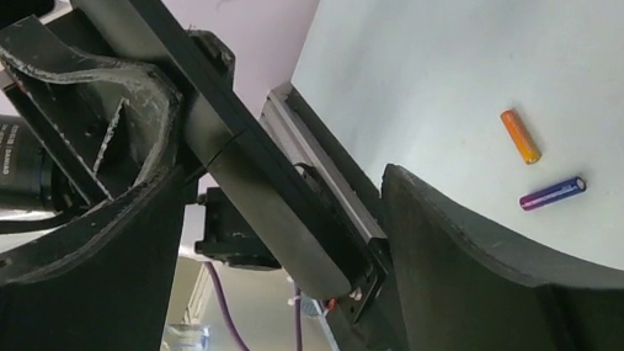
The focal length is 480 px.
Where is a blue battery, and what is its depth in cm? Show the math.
Position in the image: (570, 187)
Opposite edges: (521, 204), (585, 182)
Span in pixels = √((585 − 521)² + (204 − 182)²) = 68 px
Real span ≈ 4.3 cm
Distance = focal length × real span / span in pixels = 480 × 4.3 / 68 = 30.4 cm
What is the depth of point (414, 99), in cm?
46.5
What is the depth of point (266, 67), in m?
0.76
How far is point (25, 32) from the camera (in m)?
0.21
